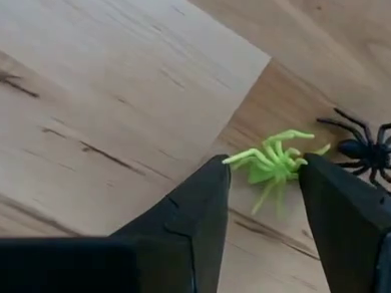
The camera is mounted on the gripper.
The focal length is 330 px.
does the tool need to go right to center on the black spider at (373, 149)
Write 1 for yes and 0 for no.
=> 1
